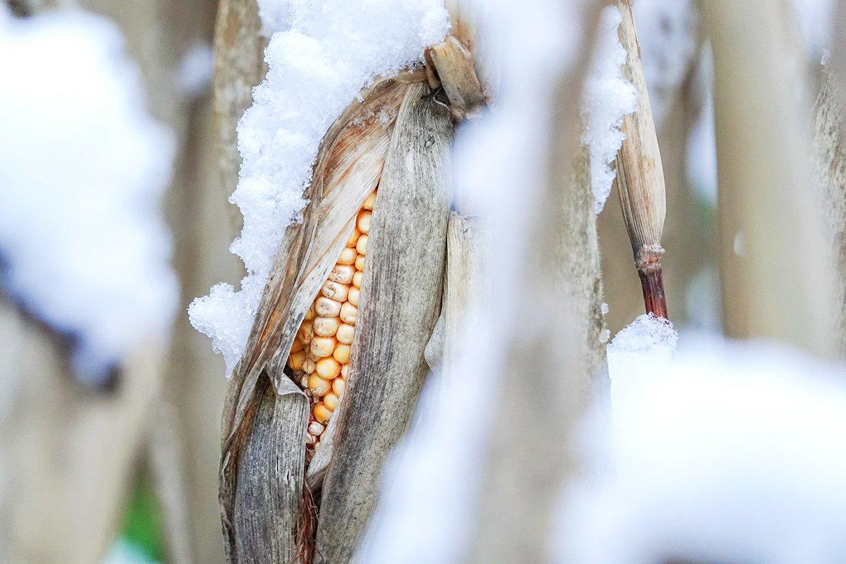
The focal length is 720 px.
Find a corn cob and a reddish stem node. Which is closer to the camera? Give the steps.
Corn cob: at (330, 330), depth ~ 24.4 cm
Reddish stem node: at (653, 289), depth ~ 27.3 cm
Depths: 24.4 < 27.3
Closer to the camera: corn cob
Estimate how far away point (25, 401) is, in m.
0.363
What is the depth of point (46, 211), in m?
0.367
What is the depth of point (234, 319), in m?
0.266
